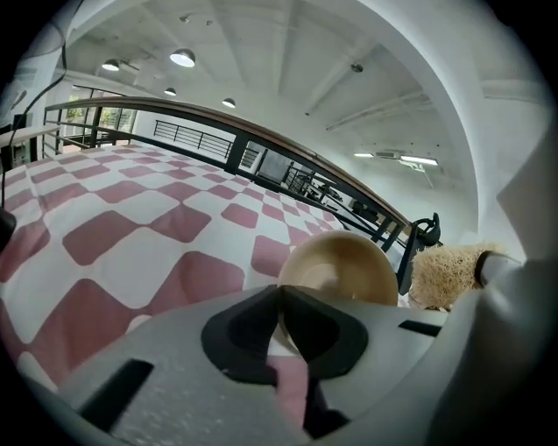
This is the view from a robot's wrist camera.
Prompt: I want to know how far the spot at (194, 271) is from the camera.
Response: 0.116 meters

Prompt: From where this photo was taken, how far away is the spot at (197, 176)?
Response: 0.333 meters

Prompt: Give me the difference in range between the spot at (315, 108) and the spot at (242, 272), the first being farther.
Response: 3.956 meters

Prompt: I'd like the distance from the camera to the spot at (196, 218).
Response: 0.186 meters

